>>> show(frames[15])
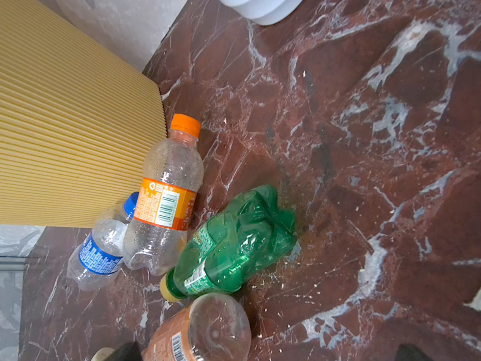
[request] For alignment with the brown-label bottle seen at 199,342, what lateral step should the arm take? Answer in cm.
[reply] 4.3 left
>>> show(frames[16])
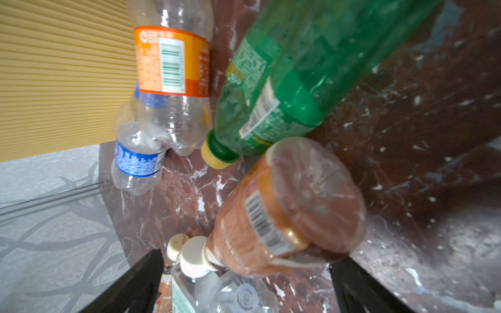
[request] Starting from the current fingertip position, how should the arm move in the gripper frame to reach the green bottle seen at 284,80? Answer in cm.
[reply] 1.9 right, 8.1 up, 2.1 forward
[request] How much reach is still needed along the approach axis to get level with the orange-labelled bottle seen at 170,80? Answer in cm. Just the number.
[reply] 7.3
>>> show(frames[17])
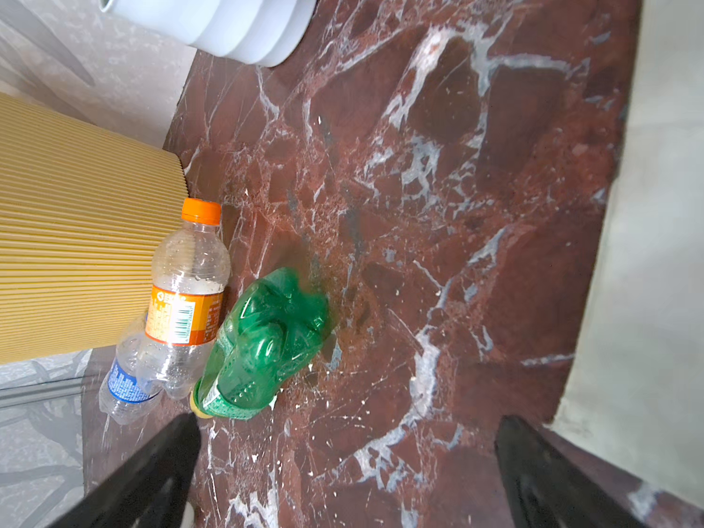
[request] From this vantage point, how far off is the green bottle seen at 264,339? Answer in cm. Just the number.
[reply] 16.9
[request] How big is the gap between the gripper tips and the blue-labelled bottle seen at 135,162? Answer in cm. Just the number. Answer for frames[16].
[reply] 17.8
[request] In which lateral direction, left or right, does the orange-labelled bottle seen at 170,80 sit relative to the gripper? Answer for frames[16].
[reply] left
